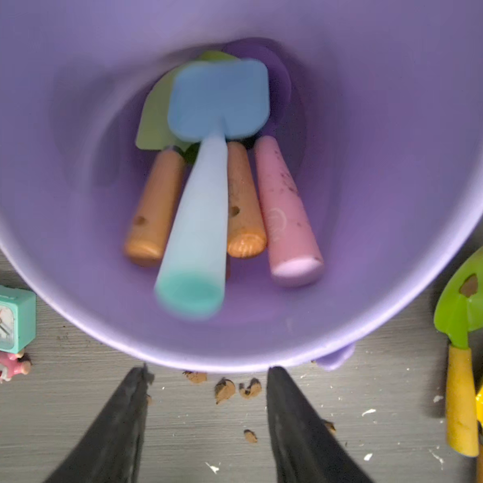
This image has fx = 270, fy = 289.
The forward offset of the yellow handle @ 459,391 from the gripper's fingertips along the tool axis is 0.114 m.
To line the gripper up with the yellow handle @ 459,391, it should move 0.261 m right and 0.172 m down.
Aligning the TCP with the light-blue plastic hand trowel @ 220,96 requires a shift to the right.
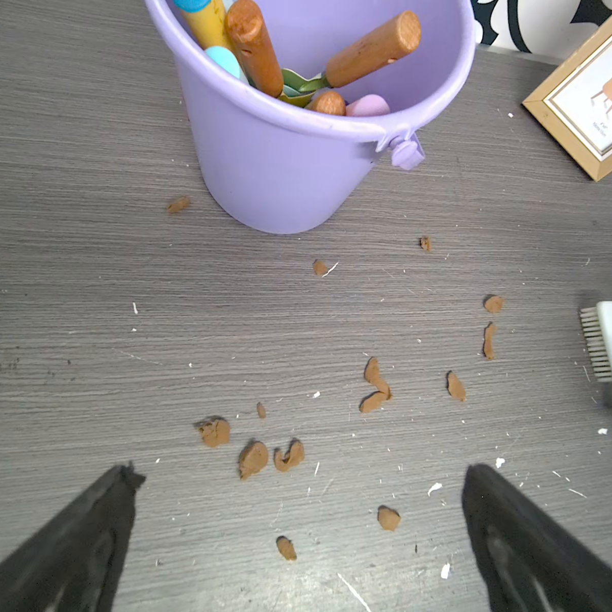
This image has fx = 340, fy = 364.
The forward offset of the lilac bucket @ 285,160 from the gripper's fingertips along the tool axis is 0.158 m.
To line the gripper up with the lilac bucket @ 285,160, it should move 0.005 m left and 0.063 m up.
Aligning the TCP with the wooden handle @ 391,41 requires a shift to the right.
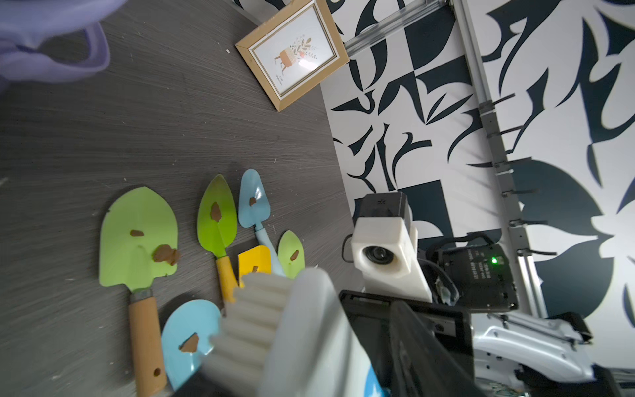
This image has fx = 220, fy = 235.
The forward offset of the green hand trowel @ 140,229 from the gripper's fingertips along the tool axis is 0.135 m.
Aligning the TCP with the green hand trowel @ 140,229 requires a shift to the left.
